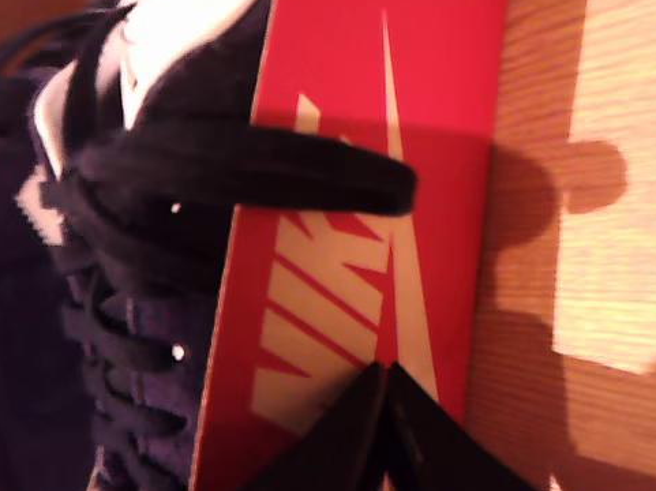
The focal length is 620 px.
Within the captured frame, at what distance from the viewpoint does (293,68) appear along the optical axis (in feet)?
0.371

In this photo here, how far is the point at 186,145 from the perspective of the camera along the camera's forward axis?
10.4 cm

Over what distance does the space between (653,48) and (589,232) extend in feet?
0.160

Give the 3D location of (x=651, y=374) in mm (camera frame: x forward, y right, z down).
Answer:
(134, 72, 29)

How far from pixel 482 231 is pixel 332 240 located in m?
0.062

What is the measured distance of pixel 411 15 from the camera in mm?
139

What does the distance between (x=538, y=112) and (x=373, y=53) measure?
0.063 metres

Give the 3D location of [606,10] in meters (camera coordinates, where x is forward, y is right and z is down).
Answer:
(0.162, 0.074, -0.063)

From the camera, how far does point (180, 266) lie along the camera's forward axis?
122 mm

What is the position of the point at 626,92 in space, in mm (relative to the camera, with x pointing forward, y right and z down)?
(153, 76, -39)

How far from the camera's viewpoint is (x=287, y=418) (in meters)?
0.111

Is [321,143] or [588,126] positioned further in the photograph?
[588,126]

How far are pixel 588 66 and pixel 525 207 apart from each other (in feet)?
0.135

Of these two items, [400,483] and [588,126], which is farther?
[588,126]

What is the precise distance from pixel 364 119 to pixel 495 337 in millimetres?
72

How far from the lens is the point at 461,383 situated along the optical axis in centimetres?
15.9

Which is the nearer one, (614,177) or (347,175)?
(347,175)

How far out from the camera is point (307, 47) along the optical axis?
11.6cm

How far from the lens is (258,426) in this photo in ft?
0.349

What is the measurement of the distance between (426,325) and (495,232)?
0.136ft

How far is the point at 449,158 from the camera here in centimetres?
15.2
